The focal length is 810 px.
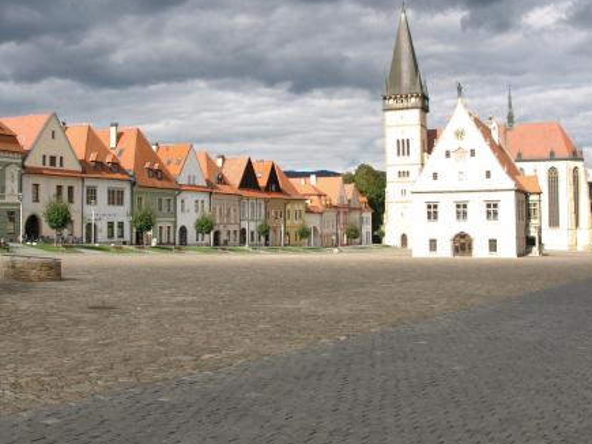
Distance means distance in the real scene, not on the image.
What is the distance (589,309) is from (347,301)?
5.97 meters

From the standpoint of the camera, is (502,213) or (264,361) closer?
(264,361)

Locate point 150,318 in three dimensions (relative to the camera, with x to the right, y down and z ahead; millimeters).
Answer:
(-2962, 1949, 16523)

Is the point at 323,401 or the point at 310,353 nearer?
the point at 323,401

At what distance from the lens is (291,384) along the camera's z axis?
980 cm

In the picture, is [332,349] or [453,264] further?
[453,264]

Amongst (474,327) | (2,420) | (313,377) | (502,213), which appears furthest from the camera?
(502,213)

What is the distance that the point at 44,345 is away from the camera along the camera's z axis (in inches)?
490

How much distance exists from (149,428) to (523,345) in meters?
7.86

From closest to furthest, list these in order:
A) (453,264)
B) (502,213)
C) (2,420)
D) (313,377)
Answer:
(2,420) → (313,377) → (453,264) → (502,213)

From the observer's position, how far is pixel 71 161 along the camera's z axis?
244 feet

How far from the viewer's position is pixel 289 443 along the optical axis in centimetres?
716

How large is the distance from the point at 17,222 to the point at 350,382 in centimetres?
6293

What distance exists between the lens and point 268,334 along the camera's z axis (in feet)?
47.2

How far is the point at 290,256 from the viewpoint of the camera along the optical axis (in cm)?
6865

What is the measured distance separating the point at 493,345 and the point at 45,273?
17.6 metres

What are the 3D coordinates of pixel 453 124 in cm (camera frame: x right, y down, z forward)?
(1509, -932, 7810)

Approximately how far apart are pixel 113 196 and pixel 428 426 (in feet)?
240

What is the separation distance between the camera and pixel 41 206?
70.4 metres

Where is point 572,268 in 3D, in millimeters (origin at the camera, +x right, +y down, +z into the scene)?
(15775, 2659, 47381)

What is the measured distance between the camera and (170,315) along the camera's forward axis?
17132 millimetres

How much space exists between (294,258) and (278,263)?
49.6ft

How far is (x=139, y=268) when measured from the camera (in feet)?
119
